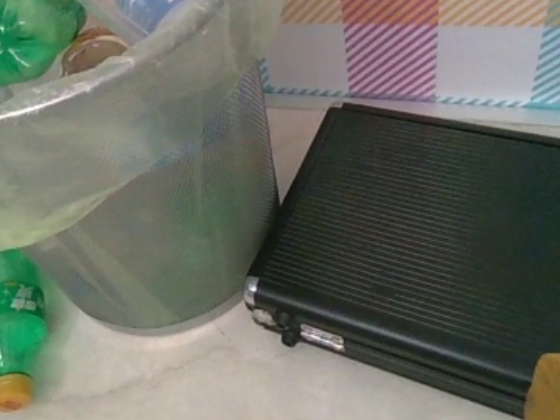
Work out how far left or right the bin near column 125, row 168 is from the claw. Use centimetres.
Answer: 5.1 centimetres to the left, roughly.
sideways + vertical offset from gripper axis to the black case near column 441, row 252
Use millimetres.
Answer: It's 156 millimetres to the right and 173 millimetres down in the gripper's frame.
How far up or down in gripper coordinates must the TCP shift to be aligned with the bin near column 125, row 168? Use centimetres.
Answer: The up/down move of the end effector in its own frame that lines it up with the bin near column 125, row 168 is 7.9 centimetres down.
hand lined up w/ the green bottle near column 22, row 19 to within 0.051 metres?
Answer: No.
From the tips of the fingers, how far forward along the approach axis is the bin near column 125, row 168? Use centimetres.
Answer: 23.2 centimetres or so.
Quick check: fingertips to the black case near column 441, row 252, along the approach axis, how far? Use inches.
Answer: About 11.4 inches, forward only.
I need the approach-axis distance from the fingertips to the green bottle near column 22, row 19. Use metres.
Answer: 0.292 metres from the fingertips.
